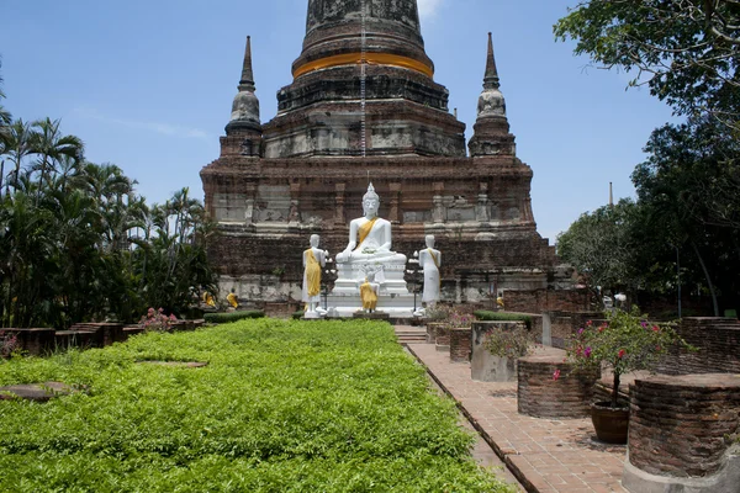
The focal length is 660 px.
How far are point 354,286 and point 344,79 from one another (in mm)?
14755

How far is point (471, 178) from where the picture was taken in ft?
106

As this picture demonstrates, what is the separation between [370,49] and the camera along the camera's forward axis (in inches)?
1401

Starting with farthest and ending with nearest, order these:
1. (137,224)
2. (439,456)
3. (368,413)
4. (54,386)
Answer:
1. (137,224)
2. (54,386)
3. (368,413)
4. (439,456)

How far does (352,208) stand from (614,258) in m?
15.5

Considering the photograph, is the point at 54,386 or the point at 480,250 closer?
the point at 54,386

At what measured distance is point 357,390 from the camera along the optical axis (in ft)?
24.6

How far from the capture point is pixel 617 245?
36.6m

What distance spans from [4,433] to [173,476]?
78.9 inches

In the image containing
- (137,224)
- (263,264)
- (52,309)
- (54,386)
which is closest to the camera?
(54,386)

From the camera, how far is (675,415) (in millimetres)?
5074

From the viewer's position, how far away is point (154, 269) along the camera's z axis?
79.9 feet

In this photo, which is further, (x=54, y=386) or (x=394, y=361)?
(x=394, y=361)

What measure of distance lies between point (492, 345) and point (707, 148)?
1540 cm

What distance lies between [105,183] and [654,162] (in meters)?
19.9

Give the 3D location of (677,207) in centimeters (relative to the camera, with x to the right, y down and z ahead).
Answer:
(1027, -130, 2200)

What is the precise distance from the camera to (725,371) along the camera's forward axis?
945cm

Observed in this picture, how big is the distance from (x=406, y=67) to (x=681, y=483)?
3373cm

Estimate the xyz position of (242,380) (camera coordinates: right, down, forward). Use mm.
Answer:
(-1585, 1662, 8188)

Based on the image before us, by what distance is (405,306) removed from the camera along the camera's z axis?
24547 millimetres

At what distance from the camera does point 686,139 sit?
2308 centimetres

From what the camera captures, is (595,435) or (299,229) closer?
(595,435)

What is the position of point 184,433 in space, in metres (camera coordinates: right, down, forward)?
(-1.60, 1.61, 5.68)
